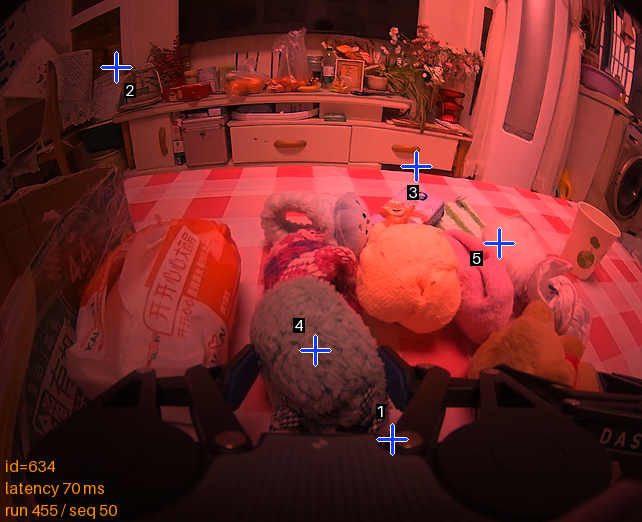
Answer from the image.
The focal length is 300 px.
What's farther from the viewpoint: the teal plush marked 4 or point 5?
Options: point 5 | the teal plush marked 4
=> point 5
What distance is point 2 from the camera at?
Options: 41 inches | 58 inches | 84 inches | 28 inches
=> 41 inches
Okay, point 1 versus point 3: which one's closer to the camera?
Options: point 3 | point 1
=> point 1
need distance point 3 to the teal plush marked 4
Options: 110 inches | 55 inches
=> 55 inches
